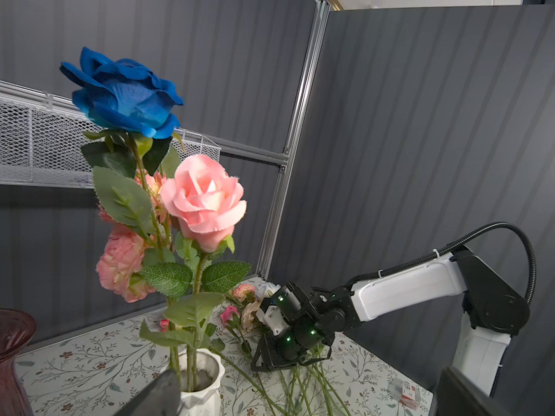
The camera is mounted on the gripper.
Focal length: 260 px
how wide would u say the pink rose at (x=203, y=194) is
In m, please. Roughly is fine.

Around 0.05 m.

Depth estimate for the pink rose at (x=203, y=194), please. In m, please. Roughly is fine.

Around 0.17 m.

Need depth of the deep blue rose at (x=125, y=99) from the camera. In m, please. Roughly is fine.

Around 0.19 m.

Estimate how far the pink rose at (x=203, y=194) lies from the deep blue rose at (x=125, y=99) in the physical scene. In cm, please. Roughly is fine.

Around 10 cm.

